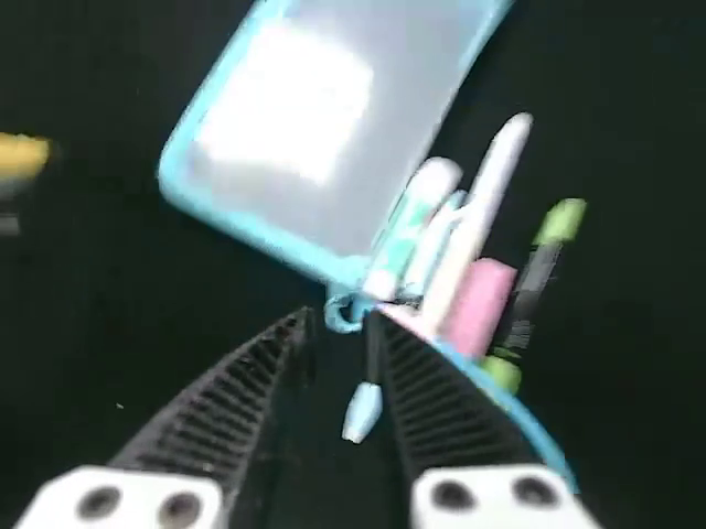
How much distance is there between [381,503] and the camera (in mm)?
248

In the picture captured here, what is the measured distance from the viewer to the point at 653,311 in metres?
0.268

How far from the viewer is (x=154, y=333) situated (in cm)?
25.0

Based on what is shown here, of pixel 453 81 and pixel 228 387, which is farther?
pixel 453 81

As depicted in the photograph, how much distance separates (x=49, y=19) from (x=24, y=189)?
0.311 ft

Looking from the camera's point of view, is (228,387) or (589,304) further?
(589,304)

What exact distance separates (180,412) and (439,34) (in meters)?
0.257

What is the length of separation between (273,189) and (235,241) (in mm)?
34

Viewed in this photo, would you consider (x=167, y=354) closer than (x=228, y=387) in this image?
No

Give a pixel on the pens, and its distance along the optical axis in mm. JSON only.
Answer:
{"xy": [489, 190], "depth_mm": 265}

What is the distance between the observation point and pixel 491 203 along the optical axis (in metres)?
0.265

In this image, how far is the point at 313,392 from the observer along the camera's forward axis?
25.2cm

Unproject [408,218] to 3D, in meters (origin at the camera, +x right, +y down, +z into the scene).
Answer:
(0.031, -0.021, 0.255)

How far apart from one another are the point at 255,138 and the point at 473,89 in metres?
0.124

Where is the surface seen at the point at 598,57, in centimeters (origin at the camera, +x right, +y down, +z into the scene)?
(14.3, -11.5, 28.5)

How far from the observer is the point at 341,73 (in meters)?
0.276

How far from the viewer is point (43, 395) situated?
24.4 centimetres

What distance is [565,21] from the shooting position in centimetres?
28.8
